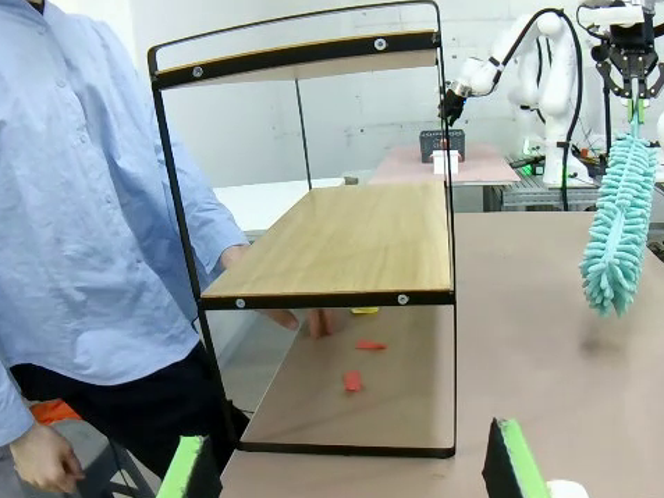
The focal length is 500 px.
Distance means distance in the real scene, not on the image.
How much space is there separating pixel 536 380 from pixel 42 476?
571 millimetres

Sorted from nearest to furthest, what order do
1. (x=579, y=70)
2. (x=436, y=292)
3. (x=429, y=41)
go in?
(x=429, y=41), (x=436, y=292), (x=579, y=70)

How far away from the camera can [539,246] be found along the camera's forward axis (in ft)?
2.81

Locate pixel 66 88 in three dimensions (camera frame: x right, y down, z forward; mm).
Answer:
(-333, -212, 556)

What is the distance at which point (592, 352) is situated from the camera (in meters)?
0.52

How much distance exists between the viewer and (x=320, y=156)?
142.37 inches

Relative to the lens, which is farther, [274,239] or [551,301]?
[551,301]

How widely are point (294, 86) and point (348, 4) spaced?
702 mm

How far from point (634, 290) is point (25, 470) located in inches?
28.75

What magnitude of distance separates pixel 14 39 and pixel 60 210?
23.2 cm

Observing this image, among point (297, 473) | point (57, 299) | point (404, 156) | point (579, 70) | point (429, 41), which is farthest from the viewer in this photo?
point (404, 156)

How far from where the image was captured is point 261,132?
3.15m

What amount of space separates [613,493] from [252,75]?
1.401ft

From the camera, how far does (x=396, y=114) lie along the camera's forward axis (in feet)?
11.27

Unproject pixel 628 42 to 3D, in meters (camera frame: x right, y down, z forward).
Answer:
(0.420, -0.307, 0.592)

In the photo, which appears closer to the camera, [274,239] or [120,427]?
[274,239]

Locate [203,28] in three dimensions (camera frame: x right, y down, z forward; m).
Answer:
(-0.641, -1.142, 2.357)

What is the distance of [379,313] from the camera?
68.5 cm

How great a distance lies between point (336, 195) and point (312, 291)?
31.2cm

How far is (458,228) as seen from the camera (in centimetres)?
100.5

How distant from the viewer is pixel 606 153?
7.088 ft

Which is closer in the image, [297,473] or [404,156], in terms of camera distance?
[297,473]

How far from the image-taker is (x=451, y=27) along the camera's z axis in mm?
3072
